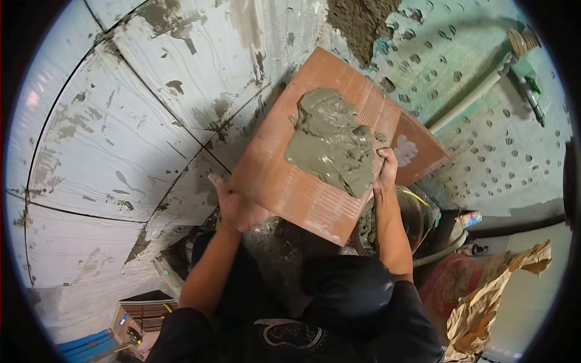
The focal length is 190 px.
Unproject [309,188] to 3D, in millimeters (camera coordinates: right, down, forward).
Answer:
(30, 9, 329)

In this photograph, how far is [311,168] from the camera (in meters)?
0.314

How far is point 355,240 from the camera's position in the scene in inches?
21.01

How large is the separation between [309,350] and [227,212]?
0.291m

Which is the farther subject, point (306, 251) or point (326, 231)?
point (306, 251)

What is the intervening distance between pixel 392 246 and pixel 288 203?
0.255 metres

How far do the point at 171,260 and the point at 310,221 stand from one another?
0.644 meters

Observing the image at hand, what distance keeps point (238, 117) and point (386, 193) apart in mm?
411

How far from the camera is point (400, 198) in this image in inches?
23.19

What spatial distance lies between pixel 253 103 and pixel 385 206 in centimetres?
42.5

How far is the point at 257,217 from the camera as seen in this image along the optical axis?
0.358m

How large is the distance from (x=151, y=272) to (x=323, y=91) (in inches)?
34.29

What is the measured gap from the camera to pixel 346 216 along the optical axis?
0.345m

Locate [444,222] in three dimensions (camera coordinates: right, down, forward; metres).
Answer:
(0.753, 0.194, 0.679)

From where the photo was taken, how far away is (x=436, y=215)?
2.421 feet

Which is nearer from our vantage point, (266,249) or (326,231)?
(326,231)

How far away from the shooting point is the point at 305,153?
0.335 metres

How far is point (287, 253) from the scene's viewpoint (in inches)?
27.39

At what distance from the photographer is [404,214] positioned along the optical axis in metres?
0.610

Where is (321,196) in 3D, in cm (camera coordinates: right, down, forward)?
(5.3, 2.3, 33.5)
